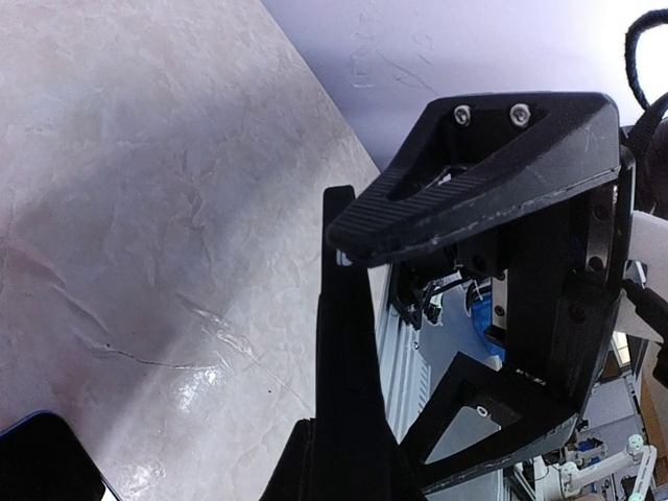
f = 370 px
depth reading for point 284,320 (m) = 0.268
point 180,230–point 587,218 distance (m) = 0.214
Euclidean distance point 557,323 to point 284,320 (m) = 0.193
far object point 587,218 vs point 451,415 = point 451,415
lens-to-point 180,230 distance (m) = 0.217
